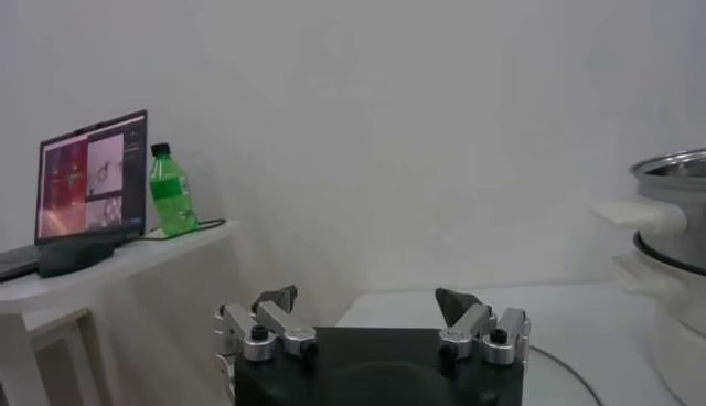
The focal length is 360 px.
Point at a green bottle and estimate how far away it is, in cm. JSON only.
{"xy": [171, 192], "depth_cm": 64.5}
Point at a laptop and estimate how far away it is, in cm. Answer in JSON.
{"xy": [95, 188], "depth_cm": 78.1}
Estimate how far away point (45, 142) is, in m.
0.896
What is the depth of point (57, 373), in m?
1.161
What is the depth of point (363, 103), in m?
0.703
